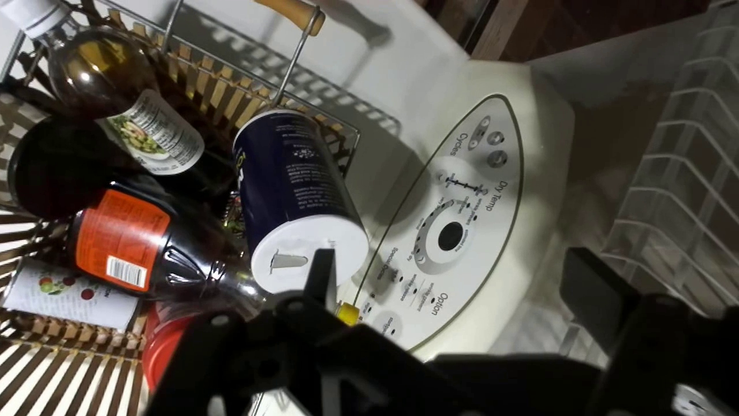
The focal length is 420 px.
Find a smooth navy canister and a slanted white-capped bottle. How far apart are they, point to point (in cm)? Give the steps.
Smooth navy canister: pixel (297, 190), depth ≈ 29.5 cm
Slanted white-capped bottle: pixel (124, 107), depth ≈ 30.5 cm
Gap in the image plane ≈ 14.0 cm
Depth gap = 30.5 - 29.5 = 1.0 cm
Total distance = sqrt(gap in the image plane^2 + depth gap^2) = sqrt(14.0^2 + 1.0^2) = 14.0 cm
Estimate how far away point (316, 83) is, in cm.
46.6
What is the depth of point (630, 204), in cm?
27.6
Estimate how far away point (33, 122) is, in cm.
27.0
